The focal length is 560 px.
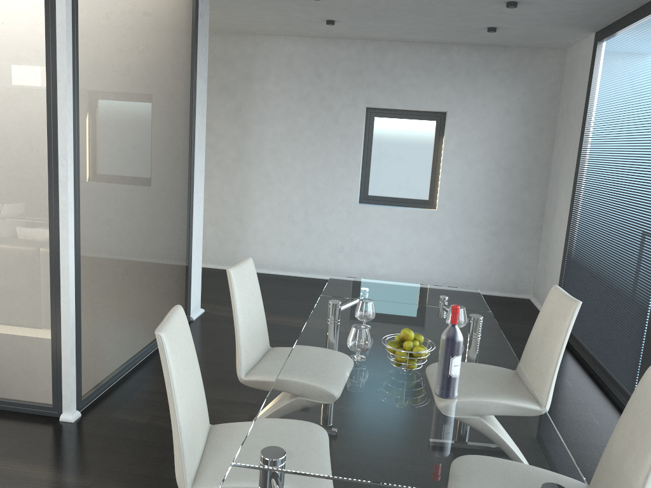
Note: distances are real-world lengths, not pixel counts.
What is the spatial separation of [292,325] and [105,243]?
2.02 metres

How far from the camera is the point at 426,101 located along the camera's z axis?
6.16 meters

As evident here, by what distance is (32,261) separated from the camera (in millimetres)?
2952

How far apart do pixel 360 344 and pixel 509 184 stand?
4530 millimetres

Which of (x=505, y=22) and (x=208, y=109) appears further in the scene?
(x=208, y=109)

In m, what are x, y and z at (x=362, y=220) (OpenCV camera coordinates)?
(0.42, -0.27, 6.46)

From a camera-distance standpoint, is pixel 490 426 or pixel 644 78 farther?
pixel 644 78

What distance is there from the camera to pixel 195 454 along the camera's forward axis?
73.7 inches

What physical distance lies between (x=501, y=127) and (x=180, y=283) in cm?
379

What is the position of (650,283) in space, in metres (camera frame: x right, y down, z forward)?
(2.03, 0.25, 3.52)

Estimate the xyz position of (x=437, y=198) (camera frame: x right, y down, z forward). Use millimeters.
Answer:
(1289, -525, 6513)

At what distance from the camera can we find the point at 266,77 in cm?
633

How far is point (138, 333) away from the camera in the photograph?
3838 millimetres

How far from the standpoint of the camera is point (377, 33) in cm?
575

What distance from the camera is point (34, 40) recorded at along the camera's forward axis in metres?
2.75

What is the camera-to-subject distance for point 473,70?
6040 mm

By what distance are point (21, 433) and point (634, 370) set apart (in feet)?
12.0

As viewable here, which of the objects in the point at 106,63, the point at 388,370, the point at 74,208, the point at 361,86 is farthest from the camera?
the point at 361,86

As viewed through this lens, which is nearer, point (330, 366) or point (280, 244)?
point (330, 366)

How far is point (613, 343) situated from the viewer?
4.00 meters

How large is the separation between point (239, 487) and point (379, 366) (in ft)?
3.04

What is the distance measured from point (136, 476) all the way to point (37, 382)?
0.89 metres

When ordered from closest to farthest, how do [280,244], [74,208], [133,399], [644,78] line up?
[74,208], [133,399], [644,78], [280,244]
